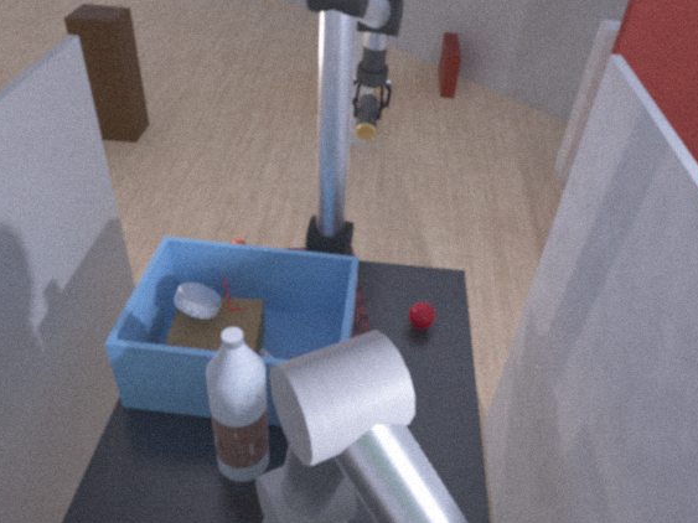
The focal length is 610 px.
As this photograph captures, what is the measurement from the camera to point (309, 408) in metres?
0.545

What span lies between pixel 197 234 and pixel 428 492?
6.865 feet

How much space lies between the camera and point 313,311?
4.312ft

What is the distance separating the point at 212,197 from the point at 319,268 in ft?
5.375

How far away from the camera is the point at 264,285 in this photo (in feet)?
4.198

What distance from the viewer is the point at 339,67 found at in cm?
109.3

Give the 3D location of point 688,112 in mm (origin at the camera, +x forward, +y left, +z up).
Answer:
(1996, -1099, 484)

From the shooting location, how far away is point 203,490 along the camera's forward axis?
1000 mm

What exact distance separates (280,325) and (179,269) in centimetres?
24.4

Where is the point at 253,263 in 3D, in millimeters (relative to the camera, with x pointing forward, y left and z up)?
(1243, 197, -4)

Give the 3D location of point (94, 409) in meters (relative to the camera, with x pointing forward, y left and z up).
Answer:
(1.434, 0.606, -0.352)

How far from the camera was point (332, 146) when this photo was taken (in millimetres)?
1202

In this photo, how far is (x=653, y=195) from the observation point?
0.910 m

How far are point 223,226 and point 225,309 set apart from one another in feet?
4.744

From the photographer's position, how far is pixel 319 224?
134.7cm

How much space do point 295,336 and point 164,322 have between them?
274 mm

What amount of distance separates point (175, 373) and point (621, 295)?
75.1 cm

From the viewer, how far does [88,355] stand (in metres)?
1.373
